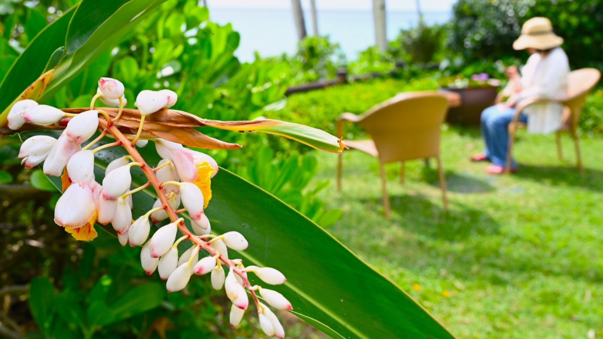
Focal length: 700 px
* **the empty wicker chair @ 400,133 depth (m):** 4.38
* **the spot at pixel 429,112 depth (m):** 4.39
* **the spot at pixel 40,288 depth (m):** 2.40
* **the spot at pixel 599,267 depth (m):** 3.68
